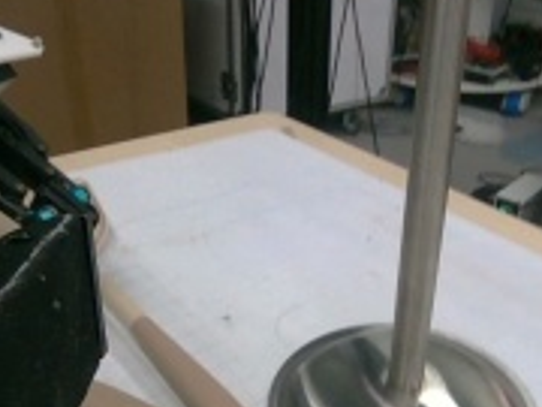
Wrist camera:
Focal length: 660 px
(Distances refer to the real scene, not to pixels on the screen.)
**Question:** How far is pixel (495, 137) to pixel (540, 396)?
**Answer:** 244.0 cm

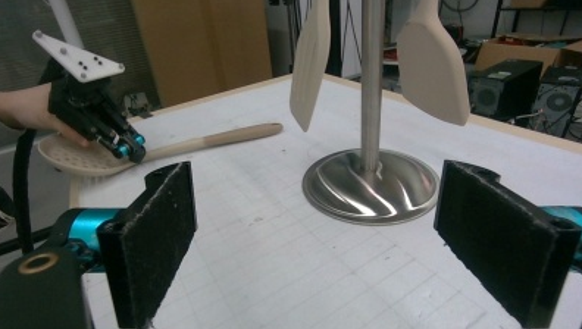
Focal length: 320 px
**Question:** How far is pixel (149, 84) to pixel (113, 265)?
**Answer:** 273.0 cm

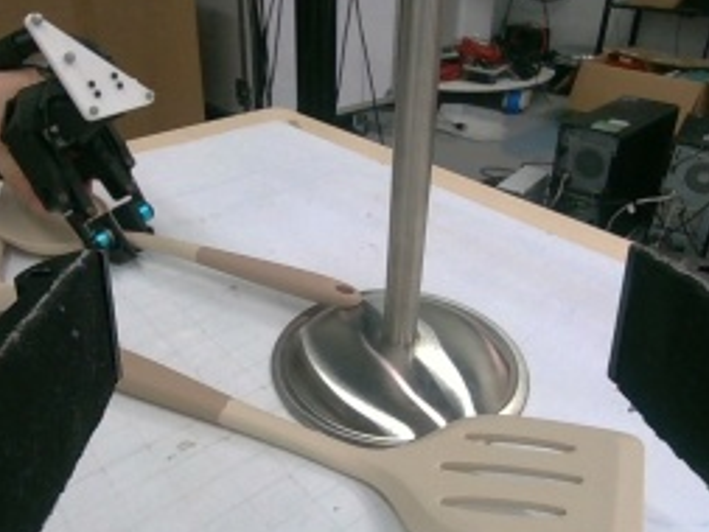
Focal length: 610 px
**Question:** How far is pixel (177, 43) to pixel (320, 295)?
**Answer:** 180.8 cm

